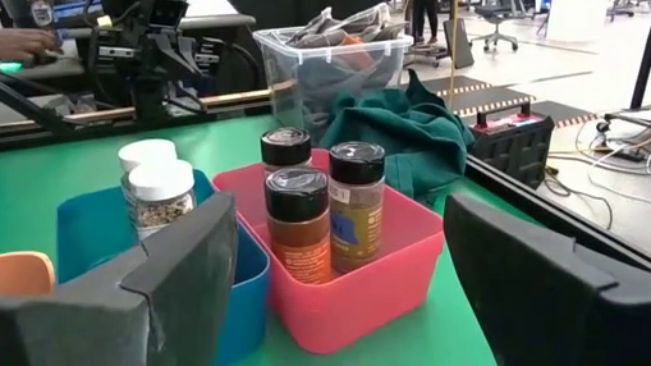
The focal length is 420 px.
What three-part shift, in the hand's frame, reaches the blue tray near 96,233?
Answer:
20.2 centimeters left, 16.0 centimeters down, 22.9 centimeters forward
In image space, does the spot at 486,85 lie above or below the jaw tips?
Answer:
above
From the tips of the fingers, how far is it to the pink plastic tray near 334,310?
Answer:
18.2 centimeters
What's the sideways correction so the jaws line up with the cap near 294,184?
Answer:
1.7 centimeters left
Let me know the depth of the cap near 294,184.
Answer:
28.4 centimeters
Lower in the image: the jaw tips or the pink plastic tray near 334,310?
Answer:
the pink plastic tray near 334,310
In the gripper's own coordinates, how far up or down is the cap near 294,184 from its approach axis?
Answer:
7.4 centimeters down
